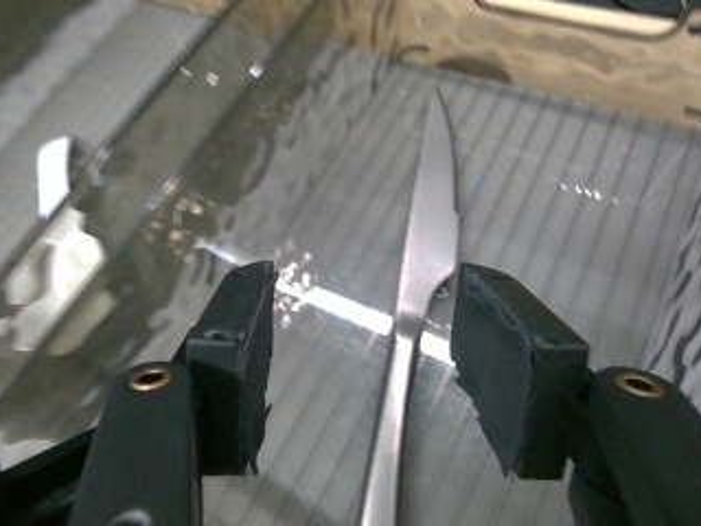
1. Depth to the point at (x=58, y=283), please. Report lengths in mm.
143 mm.
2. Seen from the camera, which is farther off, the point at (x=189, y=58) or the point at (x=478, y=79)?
The point at (x=478, y=79).
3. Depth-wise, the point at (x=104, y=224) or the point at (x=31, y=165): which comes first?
The point at (x=104, y=224).
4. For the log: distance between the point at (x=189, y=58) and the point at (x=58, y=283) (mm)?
88 mm.
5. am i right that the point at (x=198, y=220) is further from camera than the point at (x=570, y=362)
Yes.
